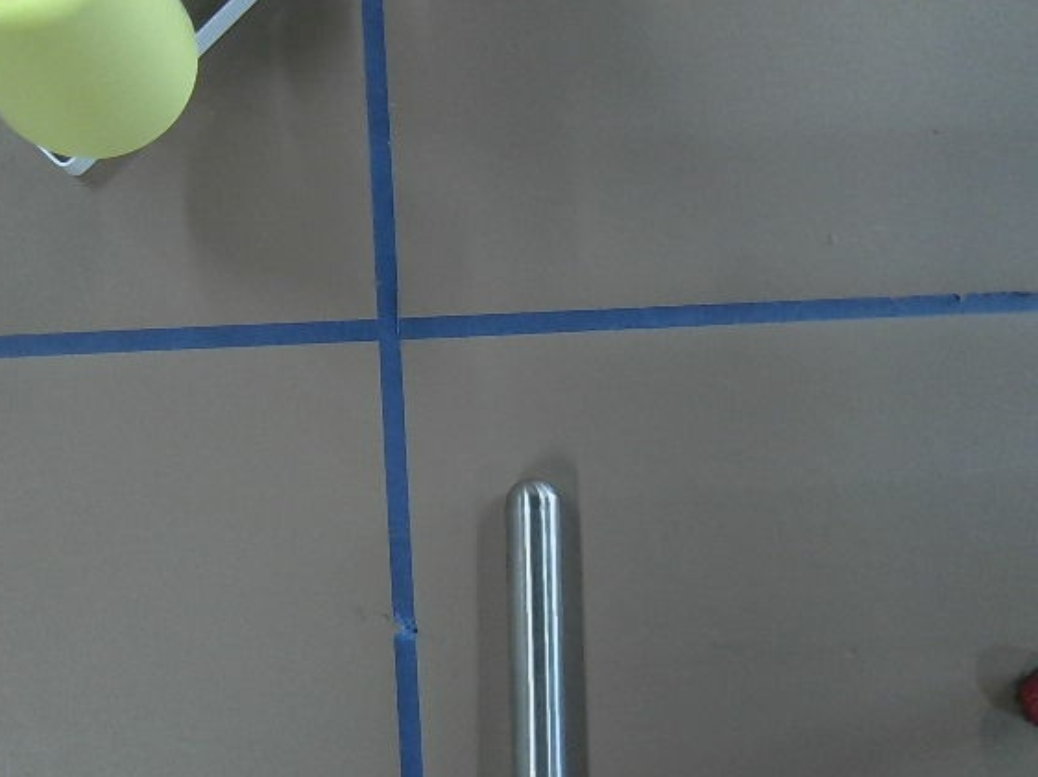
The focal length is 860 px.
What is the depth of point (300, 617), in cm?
38.7
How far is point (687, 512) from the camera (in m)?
0.395
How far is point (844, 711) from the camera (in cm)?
39.8
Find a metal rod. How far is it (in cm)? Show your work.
Position in the image: (534, 521)
Edges: (514, 681), (562, 680)
Size in the image = √((562 − 514)² + (681 − 680)²) = 48 px
Actual size ≈ 2.1 cm
Depth = focal length × actual size / size in the image = 860 × 2.1 / 48 = 37.6 cm
